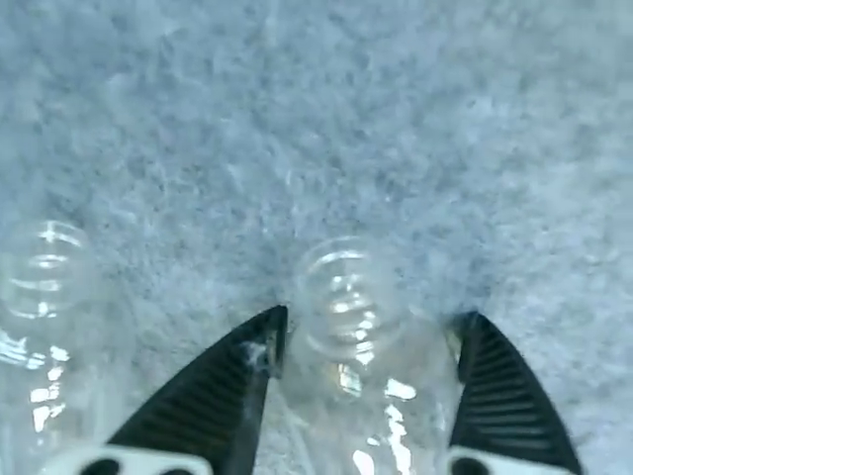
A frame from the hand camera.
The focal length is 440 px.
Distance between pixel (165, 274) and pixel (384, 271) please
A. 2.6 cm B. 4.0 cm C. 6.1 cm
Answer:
C
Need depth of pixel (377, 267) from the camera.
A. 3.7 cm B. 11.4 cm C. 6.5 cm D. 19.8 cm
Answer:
B
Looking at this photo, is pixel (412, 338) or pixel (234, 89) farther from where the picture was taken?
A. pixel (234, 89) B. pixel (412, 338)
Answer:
B
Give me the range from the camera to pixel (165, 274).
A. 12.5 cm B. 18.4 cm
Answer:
A
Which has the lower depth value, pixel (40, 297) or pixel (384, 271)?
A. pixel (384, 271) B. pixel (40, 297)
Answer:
A
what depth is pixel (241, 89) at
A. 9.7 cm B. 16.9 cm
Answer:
A
